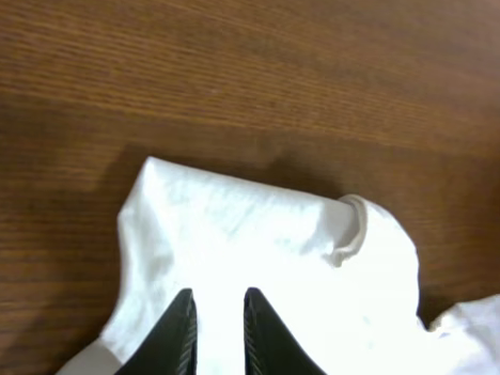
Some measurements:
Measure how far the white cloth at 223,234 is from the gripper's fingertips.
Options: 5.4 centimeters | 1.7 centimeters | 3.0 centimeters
5.4 centimeters
